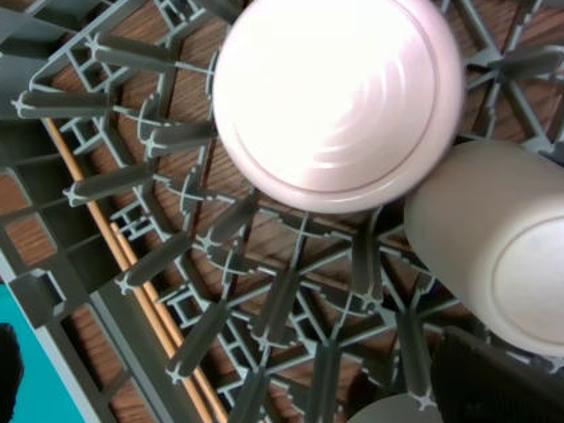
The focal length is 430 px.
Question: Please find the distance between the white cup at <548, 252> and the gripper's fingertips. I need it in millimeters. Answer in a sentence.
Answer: The white cup at <548, 252> sits 114 mm from the gripper's fingertips.

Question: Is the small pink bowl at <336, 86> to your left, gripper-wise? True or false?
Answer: false

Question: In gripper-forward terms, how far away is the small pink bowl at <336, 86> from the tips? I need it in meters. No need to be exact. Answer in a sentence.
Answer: The gripper's remaining advance to be level with the small pink bowl at <336, 86> is 0.10 m.

